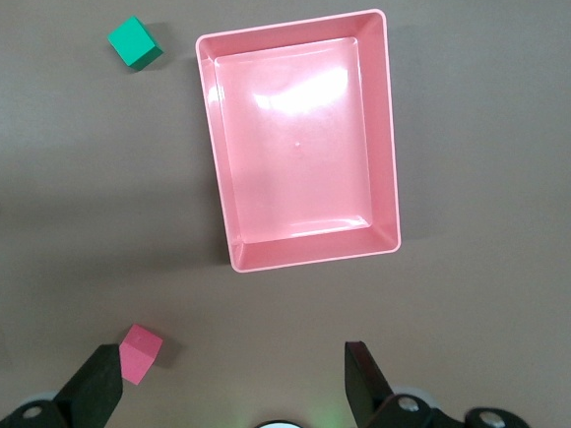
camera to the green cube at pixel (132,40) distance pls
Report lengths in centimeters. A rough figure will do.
53 centimeters
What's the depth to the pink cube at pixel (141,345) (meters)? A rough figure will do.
0.64 meters
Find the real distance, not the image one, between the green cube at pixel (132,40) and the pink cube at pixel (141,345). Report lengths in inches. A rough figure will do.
19 inches
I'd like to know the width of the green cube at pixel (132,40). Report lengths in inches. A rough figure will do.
2 inches
